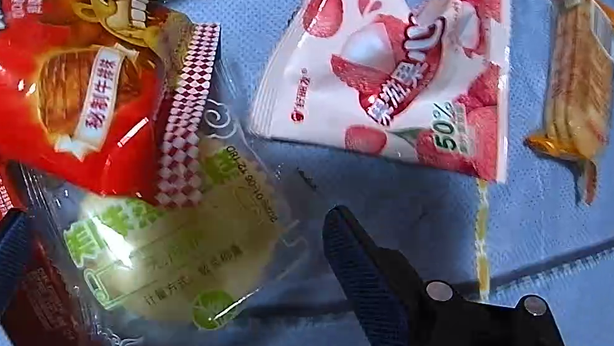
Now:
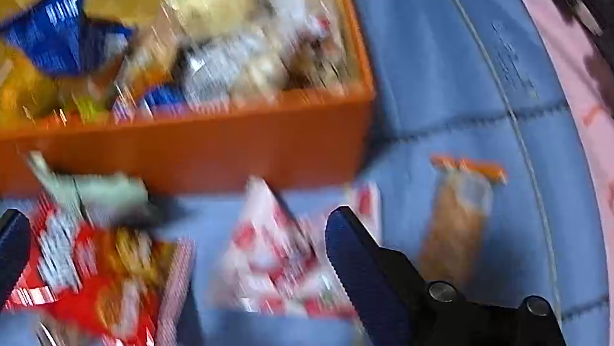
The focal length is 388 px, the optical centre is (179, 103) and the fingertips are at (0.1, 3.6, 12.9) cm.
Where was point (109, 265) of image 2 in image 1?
[70, 15]
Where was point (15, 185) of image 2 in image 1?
out of view
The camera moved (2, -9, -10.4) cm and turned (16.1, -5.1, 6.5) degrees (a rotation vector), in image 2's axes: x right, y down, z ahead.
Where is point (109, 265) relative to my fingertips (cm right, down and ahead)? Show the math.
Match in image 1: (70, 15)
Lens distortion: too large to triangulate
Estimated depth ≈ 22.2 cm
Right of the camera ≈ -4.3 cm
Down from the camera ≈ 10.0 cm
Offset = (right, down, depth) - fingertips = (-4.3, 10.0, 22.2) - (0.1, 3.6, 12.9) = (-4.4, 6.4, 9.3) cm
Is that point where the fingertips would close? no
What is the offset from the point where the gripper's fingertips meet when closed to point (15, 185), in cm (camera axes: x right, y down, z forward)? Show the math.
Match in image 1: out of view, so can't triangulate
Estimated depth ≈ 30.3 cm
Right of the camera ≈ -14.0 cm
Down from the camera ≈ 7.0 cm
Offset = (right, down, depth) - fingertips = (-14.0, 7.0, 30.3) - (0.1, 3.6, 12.9) = (-14.1, 3.4, 17.4) cm
Is that point where the fingertips would close? no
